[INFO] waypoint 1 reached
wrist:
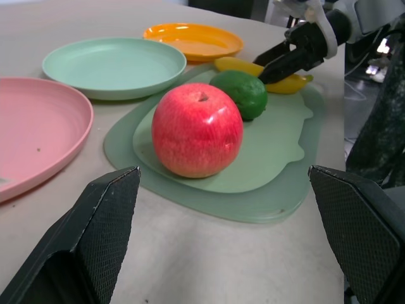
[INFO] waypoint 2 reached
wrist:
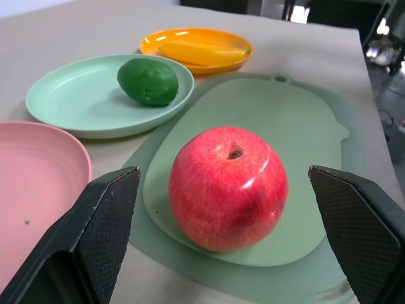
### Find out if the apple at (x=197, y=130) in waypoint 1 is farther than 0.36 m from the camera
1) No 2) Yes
1

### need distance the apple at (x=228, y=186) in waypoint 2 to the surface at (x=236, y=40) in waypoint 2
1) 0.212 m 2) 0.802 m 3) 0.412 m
3

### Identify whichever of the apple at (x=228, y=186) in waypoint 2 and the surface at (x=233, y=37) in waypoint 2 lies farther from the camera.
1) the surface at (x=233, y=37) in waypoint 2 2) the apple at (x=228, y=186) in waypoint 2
1

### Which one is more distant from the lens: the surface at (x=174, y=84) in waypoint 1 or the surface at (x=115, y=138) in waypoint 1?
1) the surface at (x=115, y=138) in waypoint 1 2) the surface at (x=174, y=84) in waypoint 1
2

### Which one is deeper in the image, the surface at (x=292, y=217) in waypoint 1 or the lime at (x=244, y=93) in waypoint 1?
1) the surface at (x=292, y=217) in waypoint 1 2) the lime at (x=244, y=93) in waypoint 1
2

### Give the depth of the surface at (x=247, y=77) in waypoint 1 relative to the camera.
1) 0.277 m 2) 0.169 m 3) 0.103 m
1

